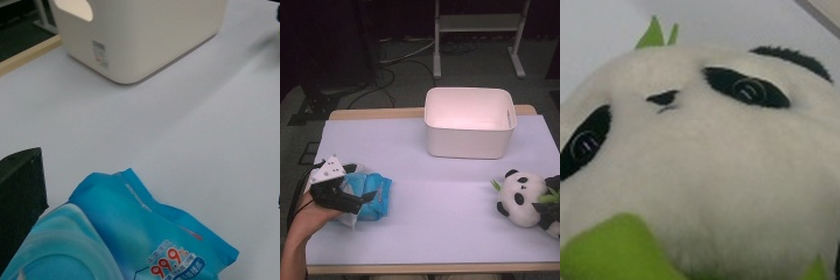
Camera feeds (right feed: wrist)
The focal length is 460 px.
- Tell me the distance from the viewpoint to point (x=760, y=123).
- The depth is 13.3 cm.
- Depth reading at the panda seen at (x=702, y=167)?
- Estimated at 11.9 cm.
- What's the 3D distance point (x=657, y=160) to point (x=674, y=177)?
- 0.6 cm
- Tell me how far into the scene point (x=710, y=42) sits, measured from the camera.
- I'd say 28.0 cm.
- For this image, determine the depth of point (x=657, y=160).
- Around 11.8 cm.
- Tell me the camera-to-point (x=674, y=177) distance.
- Roughly 11.6 cm from the viewpoint.
